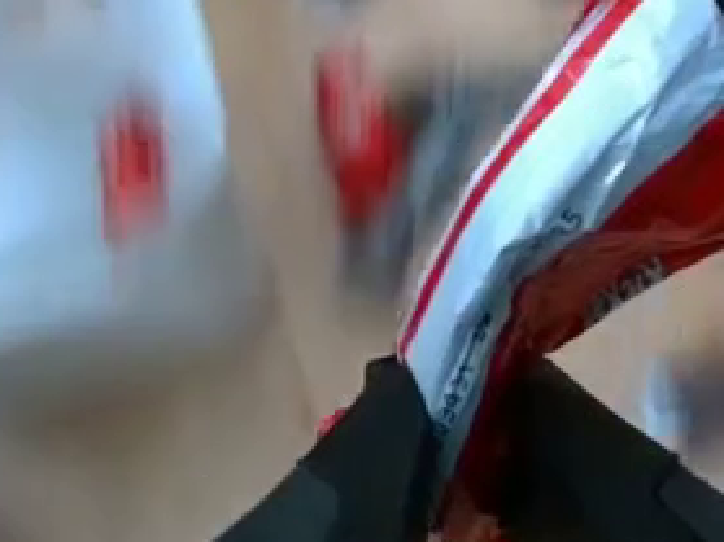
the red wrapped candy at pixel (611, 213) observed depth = 7.5 centimeters
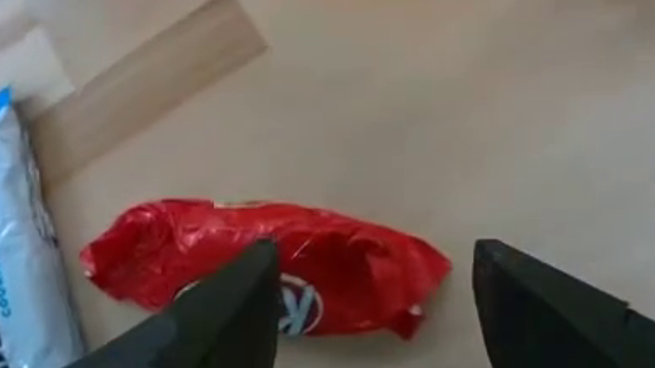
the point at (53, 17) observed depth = 15.8 centimeters
